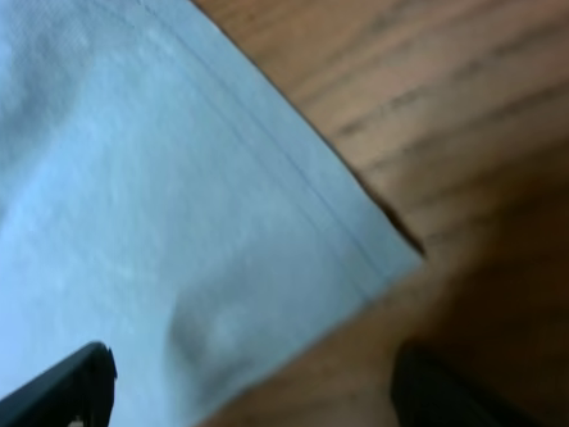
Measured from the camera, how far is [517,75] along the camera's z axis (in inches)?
3.55

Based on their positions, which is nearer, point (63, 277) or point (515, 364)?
point (515, 364)

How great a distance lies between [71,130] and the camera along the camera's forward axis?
0.429 ft

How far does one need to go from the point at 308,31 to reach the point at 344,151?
32mm

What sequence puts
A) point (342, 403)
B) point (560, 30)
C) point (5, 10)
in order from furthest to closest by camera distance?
point (5, 10) → point (342, 403) → point (560, 30)

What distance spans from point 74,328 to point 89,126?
6.9cm

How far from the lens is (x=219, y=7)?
11.2 cm

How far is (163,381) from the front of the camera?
126mm

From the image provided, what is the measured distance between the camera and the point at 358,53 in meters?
0.101

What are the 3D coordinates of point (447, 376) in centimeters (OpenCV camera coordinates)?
(2.9, 2.9, 7.7)

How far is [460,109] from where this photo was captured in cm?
9.4

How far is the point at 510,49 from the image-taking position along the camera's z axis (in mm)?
90

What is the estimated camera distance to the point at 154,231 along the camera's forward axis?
0.123 meters

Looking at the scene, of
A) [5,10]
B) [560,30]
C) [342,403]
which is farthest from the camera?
[5,10]

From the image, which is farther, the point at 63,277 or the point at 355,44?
the point at 63,277

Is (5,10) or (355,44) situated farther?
(5,10)

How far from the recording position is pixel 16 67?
0.130 meters

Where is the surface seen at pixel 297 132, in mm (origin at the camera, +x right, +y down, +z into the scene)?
(3, -21, 106)

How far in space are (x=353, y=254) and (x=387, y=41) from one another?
5.1 centimetres

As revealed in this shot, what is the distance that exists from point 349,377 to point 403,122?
0.210 feet

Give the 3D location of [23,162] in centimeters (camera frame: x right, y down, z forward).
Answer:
(-9.1, -1.8, 13.8)

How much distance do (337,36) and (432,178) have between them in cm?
4.1

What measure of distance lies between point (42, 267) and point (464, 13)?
14.7 centimetres
